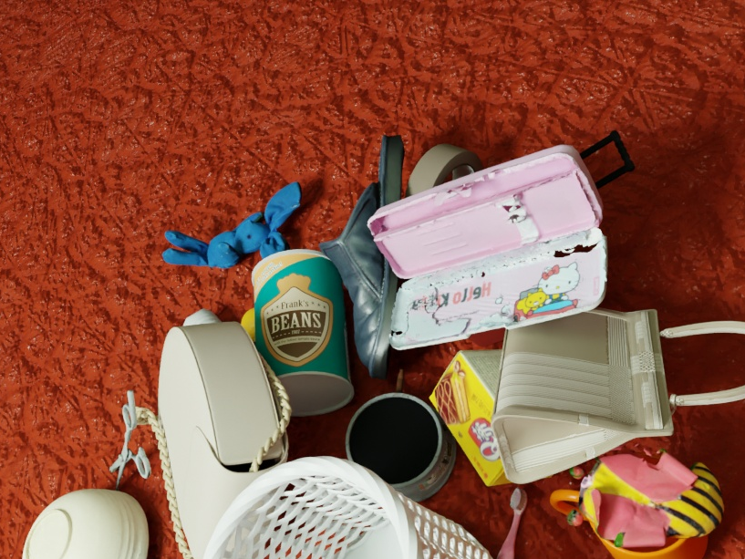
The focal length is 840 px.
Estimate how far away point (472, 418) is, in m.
0.70
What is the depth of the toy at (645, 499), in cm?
58.7
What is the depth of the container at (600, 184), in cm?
77.3
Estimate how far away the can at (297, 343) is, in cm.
87.0
